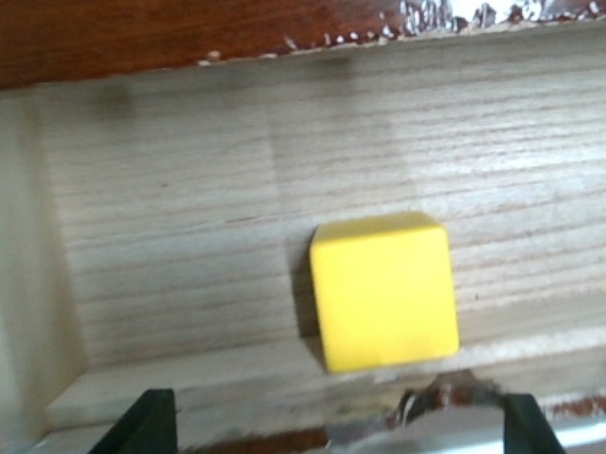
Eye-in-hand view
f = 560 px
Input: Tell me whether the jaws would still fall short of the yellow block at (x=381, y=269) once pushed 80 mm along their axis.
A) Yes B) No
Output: B
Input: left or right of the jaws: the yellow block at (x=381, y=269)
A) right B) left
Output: A
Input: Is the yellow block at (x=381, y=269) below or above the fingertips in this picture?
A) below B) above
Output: B
